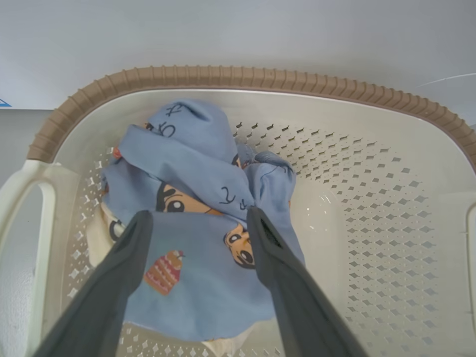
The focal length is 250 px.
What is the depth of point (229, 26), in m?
0.132
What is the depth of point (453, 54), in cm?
16.0
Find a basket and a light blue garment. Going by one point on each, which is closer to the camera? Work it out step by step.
Basket: pixel (391, 160), depth ≈ 19.6 cm
Light blue garment: pixel (178, 177), depth ≈ 11.1 cm
Comparison: 11.1 < 19.6
Closer to the camera: light blue garment
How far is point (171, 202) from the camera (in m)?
0.111
